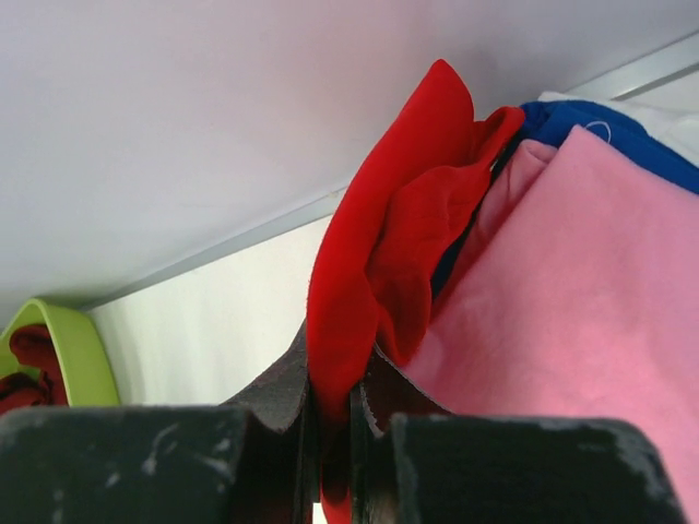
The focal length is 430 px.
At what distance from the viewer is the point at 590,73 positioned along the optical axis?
13.18 inches

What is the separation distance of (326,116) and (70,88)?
16.5 centimetres

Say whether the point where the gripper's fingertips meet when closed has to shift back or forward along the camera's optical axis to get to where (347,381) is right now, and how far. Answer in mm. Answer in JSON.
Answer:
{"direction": "back", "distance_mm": 61}

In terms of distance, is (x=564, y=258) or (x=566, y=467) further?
(x=564, y=258)

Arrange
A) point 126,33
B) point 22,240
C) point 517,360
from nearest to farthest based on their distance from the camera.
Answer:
point 126,33, point 517,360, point 22,240

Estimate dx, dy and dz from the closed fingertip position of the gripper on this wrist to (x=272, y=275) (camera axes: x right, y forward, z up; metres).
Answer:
(-0.084, 0.339, 0.009)

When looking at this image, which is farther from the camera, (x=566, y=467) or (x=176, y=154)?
(x=176, y=154)

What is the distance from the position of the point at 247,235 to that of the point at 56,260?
0.762ft

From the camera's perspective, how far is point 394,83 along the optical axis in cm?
30.2

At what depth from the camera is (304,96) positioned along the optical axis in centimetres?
29.6

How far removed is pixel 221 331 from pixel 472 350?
0.35m

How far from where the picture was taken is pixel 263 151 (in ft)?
1.17

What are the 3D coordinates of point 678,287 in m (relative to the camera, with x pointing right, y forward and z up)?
(0.162, 0.207, -0.011)

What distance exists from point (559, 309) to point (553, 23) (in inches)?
7.24

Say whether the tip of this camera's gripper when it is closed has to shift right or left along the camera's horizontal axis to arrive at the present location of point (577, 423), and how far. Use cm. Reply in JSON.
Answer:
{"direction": "right", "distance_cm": 2.2}

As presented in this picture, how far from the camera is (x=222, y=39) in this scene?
23.3 cm

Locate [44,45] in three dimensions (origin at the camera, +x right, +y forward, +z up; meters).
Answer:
(-0.155, 0.215, 0.112)

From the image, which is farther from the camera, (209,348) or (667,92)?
(209,348)

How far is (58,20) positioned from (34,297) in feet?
1.91

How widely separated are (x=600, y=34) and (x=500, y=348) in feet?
0.75

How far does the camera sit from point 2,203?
1.176 feet

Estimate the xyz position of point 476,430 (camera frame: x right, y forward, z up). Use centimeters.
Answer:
(1.0, 3.3, -1.3)

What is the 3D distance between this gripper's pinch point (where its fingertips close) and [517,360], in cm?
15.2

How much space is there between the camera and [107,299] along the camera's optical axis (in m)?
0.69

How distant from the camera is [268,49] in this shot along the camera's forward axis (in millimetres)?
247

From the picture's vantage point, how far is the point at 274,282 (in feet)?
1.59

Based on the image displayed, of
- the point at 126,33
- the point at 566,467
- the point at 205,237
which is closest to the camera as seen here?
the point at 566,467
